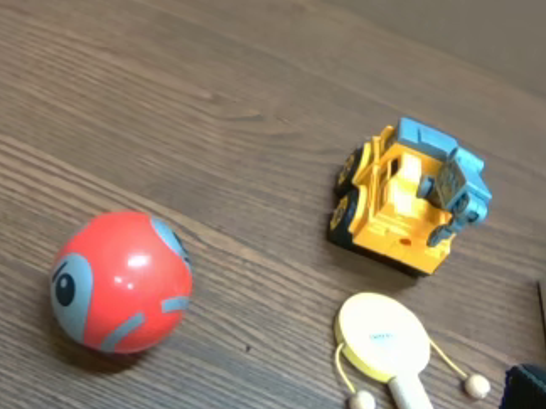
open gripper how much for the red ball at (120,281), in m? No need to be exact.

0.06 metres

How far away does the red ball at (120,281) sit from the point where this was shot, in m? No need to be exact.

0.21 metres

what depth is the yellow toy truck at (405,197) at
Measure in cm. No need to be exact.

29 centimetres

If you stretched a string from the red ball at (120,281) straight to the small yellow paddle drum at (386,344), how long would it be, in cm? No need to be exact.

15 centimetres

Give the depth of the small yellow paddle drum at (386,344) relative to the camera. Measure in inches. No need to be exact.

11 inches

